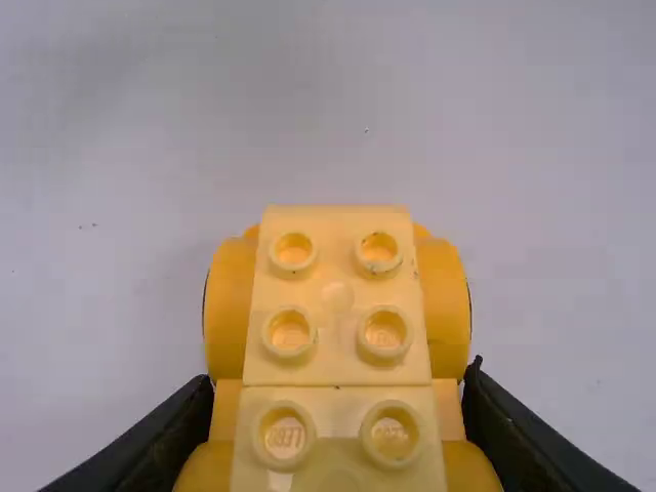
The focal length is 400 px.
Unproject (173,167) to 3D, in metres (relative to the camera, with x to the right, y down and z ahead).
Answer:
(-0.059, -0.030, 0.144)

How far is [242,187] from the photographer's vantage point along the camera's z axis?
0.458ft

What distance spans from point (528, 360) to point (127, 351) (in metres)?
0.110

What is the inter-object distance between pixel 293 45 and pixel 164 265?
4.78 inches

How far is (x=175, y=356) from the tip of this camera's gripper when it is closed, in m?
0.047

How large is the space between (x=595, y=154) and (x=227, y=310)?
0.483ft

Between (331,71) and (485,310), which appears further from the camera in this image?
(331,71)

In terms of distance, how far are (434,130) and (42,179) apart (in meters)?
0.145

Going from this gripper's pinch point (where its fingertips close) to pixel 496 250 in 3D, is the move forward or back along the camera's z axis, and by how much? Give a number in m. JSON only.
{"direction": "forward", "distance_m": 0.033}

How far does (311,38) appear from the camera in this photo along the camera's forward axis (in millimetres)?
188

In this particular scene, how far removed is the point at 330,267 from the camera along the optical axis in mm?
78

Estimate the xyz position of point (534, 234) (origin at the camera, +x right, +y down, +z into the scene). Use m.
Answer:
(0.065, -0.005, 0.131)

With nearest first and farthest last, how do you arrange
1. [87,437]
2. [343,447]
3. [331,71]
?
1. [343,447]
2. [87,437]
3. [331,71]

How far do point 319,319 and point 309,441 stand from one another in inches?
0.80

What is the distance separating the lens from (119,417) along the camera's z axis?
0.329 feet

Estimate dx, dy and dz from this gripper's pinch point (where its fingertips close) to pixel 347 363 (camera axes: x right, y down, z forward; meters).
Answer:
(0.001, -0.015, -0.026)

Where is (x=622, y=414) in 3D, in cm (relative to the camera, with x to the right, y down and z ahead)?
(7.4, 4.3, 10.2)

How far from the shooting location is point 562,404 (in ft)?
0.339

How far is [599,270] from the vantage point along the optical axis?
125 mm

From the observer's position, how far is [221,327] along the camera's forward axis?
0.083m

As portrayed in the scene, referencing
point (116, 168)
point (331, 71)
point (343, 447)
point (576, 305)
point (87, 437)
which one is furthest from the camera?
point (331, 71)

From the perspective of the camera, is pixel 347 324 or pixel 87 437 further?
pixel 87 437

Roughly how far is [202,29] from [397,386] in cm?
19.3

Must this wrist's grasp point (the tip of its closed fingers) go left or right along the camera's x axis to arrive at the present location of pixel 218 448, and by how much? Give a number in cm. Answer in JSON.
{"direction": "left", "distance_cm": 2.2}

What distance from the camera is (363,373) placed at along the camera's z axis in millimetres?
68

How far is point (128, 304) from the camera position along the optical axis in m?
0.116

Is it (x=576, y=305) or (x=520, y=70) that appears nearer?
(x=576, y=305)
